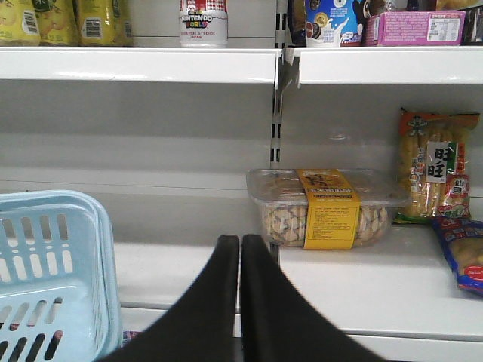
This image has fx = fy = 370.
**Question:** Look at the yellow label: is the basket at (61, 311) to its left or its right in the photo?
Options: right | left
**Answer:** left

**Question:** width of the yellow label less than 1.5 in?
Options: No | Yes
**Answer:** No

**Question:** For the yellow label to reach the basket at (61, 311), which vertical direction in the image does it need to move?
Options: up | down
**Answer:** down

